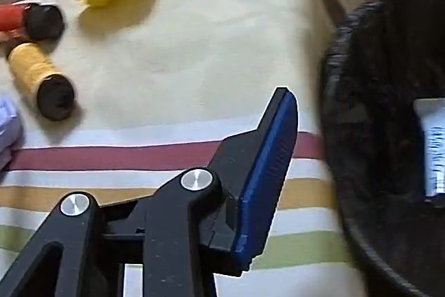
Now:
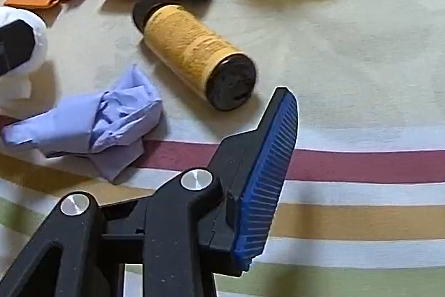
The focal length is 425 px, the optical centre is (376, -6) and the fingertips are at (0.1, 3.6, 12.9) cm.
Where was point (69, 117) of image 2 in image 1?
out of view
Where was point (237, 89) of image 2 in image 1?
[57, 101]
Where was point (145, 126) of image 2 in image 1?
[8, 138]
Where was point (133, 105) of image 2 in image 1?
out of view
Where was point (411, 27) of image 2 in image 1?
[196, 38]
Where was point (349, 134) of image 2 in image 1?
[136, 132]
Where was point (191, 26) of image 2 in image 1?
[31, 57]
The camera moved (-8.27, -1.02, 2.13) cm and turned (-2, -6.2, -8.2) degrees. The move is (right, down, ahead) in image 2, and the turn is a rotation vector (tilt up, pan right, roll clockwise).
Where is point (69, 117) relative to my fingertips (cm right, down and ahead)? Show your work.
Match in image 1: out of view, so can't triangulate
Depth ≈ 12.2 cm
Right of the camera ≈ -11.4 cm
Down from the camera ≈ 4.6 cm
Offset = (right, down, depth) − fingertips = (-11.4, 4.6, 12.2) − (0.1, 3.6, 12.9) = (-11.5, 1.0, -0.7) cm
Would closing now pinch that exact spot? no
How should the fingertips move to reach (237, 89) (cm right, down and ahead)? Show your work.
Match in image 1: (57, 101)
Lens distortion: too large to triangulate
Depth ≈ 14.6 cm
Right of the camera ≈ -5.1 cm
Down from the camera ≈ 3.4 cm
Offset = (right, down, depth) − fingertips = (-5.1, 3.4, 14.6) − (0.1, 3.6, 12.9) = (-5.2, -0.2, 1.7) cm
Would closing now pinch that exact spot? no
